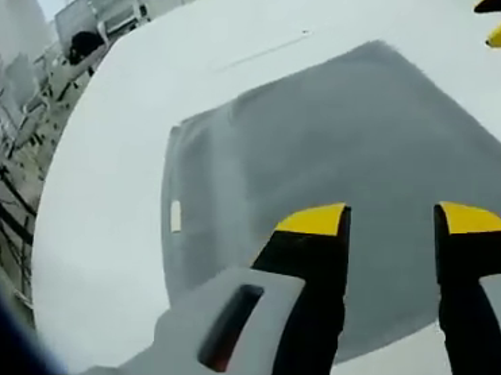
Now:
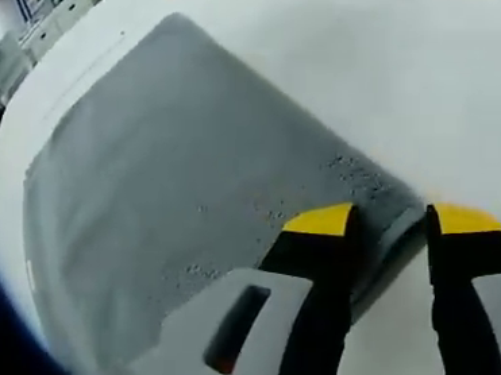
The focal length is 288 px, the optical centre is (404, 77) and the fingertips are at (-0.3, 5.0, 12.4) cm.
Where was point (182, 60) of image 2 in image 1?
[398, 88]
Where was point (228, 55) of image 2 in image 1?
[448, 98]
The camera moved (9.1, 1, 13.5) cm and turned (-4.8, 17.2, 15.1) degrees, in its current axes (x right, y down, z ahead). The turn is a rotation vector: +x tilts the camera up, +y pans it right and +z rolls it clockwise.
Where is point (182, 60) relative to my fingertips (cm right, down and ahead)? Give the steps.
Match in image 1: (398, 88)
Lens distortion: too large to triangulate
Estimated depth ≈ 21.1 cm
Right of the camera ≈ -20.9 cm
Down from the camera ≈ -1.6 cm
From the fingertips = (right, down, depth) - fingertips = (-20.9, -1.6, 21.1) - (-0.3, 5.0, 12.4) = (-20.6, -6.6, 8.7) cm
Between the fingers? no
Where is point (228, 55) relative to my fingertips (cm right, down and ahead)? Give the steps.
Match in image 1: (448, 98)
Lens distortion: too large to triangulate
Estimated depth ≈ 20.9 cm
Right of the camera ≈ -14.8 cm
Down from the camera ≈ -1.8 cm
From the fingertips = (right, down, depth) - fingertips = (-14.8, -1.8, 20.9) - (-0.3, 5.0, 12.4) = (-14.5, -6.8, 8.5) cm
Between the fingers? no
